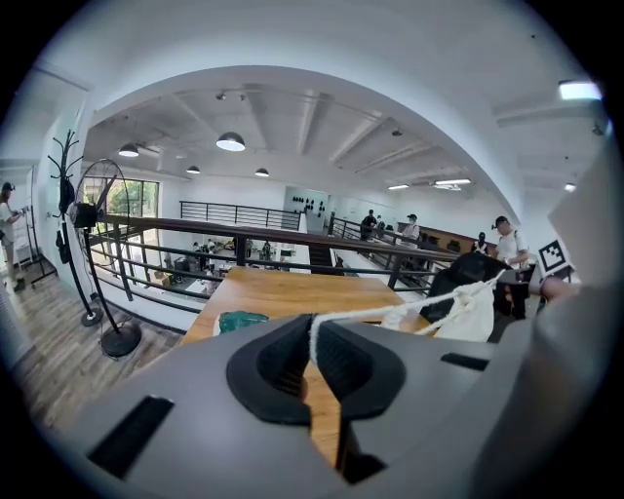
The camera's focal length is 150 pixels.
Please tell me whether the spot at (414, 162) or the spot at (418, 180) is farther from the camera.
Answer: the spot at (418, 180)
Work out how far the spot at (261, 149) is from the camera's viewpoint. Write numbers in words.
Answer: five hundred three centimetres
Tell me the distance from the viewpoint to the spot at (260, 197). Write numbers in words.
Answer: five hundred ninety-one centimetres
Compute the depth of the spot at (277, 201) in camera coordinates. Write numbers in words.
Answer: six hundred eight centimetres
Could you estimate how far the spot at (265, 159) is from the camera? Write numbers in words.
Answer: five hundred thirty centimetres
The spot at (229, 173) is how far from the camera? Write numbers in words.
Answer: five hundred thirty-three centimetres
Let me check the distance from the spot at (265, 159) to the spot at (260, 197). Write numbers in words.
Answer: one hundred fifty-eight centimetres
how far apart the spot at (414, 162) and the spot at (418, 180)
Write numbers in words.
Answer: one hundred fourteen centimetres
